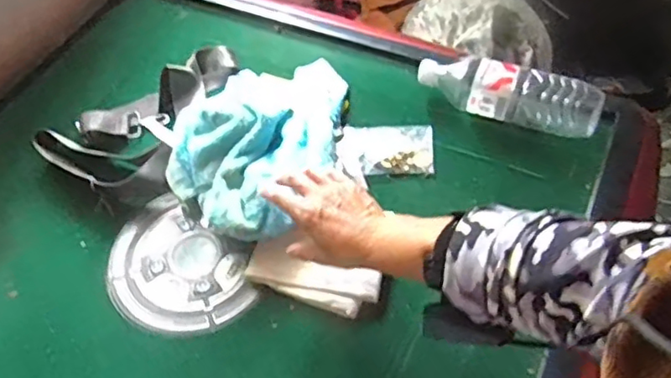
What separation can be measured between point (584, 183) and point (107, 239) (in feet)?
1.85

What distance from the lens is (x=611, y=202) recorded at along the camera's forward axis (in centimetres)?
68.7

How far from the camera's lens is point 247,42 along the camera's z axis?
35.54 inches

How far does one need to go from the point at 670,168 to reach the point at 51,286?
1038 millimetres

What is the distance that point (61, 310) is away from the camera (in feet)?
2.15

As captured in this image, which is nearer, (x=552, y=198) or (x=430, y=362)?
(x=430, y=362)

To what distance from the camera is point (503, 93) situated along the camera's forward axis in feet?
2.41

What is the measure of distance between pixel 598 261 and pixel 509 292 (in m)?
0.07

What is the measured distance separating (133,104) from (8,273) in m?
0.27

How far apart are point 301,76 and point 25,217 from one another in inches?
15.47

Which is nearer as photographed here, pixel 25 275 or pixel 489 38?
pixel 25 275

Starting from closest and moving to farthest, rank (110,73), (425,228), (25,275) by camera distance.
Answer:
(425,228) → (25,275) → (110,73)

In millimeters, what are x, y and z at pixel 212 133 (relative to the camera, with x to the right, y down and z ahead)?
(-144, -65, 701)

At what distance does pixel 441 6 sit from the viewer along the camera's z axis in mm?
1211

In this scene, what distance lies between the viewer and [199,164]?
700 mm

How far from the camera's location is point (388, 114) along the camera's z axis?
796 millimetres

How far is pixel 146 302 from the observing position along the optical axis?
654 millimetres

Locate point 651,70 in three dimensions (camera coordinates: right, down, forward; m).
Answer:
(0.728, -0.272, 1.375)

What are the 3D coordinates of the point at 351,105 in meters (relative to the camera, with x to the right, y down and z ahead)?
(0.022, -0.112, 0.806)

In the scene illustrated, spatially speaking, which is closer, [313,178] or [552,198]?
[313,178]

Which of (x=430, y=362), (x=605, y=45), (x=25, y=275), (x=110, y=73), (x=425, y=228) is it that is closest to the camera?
(x=425, y=228)

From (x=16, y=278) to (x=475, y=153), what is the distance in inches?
22.14

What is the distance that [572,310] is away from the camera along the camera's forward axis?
1.249 feet
